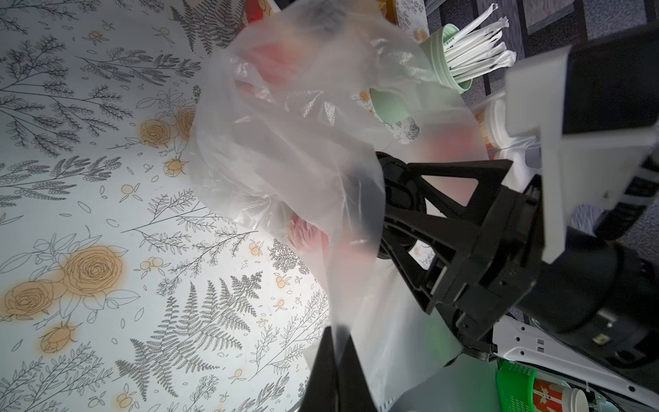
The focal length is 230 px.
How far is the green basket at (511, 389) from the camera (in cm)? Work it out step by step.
Actual size: about 9.9 cm
Edges: (497, 385), (532, 388)
Apparent size = sqrt((532 - 497)^2 + (388 - 385)^2) = 35 px
Depth = focal length * actual size / apparent size = 230 * 9.9 / 35 = 65.1 cm
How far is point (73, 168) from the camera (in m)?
0.218
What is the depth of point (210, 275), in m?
0.279
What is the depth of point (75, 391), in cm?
20.7
